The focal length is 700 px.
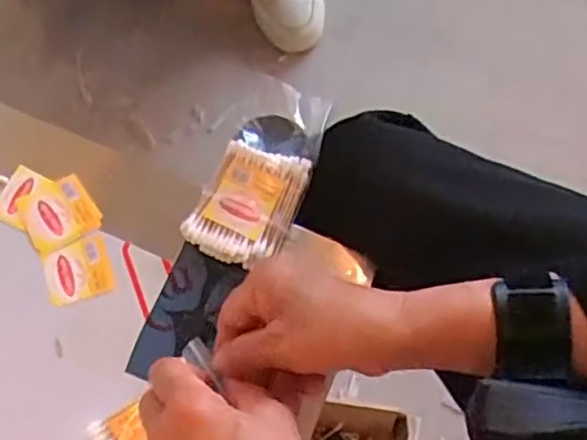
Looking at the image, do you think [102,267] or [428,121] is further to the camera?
[428,121]

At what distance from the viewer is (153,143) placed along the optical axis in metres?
1.005

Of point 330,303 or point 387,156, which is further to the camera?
point 387,156

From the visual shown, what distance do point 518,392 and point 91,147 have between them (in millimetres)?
310

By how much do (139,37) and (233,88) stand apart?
169 mm

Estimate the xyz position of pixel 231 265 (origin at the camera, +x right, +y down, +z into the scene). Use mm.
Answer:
(-41, 30, 451)

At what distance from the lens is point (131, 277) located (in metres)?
0.450

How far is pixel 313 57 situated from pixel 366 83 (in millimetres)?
92

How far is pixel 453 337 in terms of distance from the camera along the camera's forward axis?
1.201ft

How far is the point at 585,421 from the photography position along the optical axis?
0.337 meters

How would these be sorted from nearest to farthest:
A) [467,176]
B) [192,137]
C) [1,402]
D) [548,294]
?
[548,294] < [1,402] < [467,176] < [192,137]

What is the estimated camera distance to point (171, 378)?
358 millimetres

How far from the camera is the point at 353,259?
458mm

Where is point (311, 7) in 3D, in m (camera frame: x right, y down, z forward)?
(0.024, -0.306, 1.019)

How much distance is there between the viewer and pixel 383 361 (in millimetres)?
372

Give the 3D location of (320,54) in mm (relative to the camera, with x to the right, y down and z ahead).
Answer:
(38, -248, 1064)

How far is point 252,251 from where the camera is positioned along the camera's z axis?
444mm

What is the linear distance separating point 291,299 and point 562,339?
136 mm

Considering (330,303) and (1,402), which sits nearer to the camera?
(330,303)

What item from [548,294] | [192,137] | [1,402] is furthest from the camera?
[192,137]

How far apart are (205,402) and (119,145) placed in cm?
72.1

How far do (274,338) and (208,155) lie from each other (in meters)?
0.647

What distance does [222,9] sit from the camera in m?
1.042
